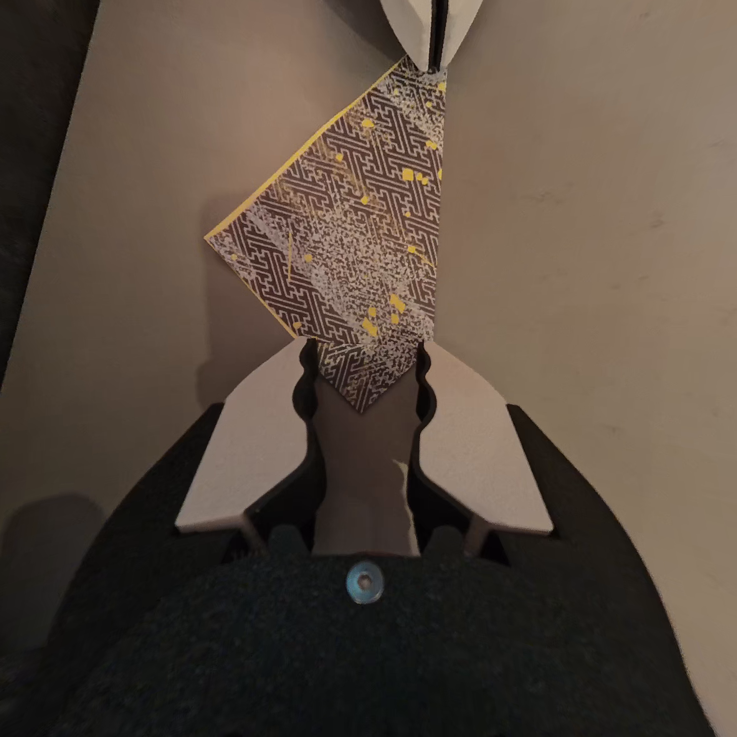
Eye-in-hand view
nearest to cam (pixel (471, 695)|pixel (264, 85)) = pixel (471, 695)
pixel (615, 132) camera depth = 145 mm
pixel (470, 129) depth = 145 mm
